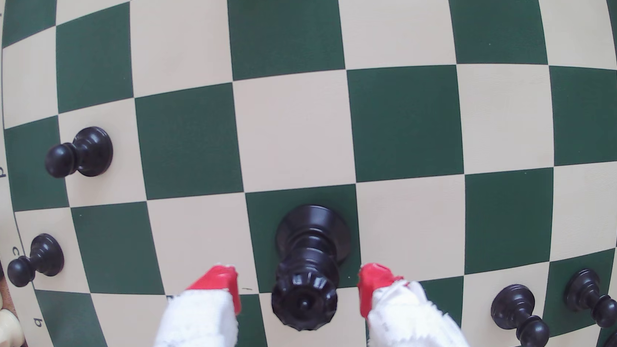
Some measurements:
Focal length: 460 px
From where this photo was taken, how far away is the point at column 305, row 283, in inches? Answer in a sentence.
The point at column 305, row 283 has a depth from the camera of 4.0 in.
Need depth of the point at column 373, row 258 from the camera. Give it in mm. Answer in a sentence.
The distance from the camera to the point at column 373, row 258 is 148 mm.
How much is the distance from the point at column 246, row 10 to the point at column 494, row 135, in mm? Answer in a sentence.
The estimated distance from the point at column 494, row 135 to the point at column 246, row 10 is 91 mm.
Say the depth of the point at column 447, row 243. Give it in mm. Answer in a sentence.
Seen from the camera, the point at column 447, row 243 lies at a depth of 146 mm.
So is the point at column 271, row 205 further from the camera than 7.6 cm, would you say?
yep
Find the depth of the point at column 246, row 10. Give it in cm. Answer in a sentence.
The point at column 246, row 10 has a depth from the camera of 13.7 cm.
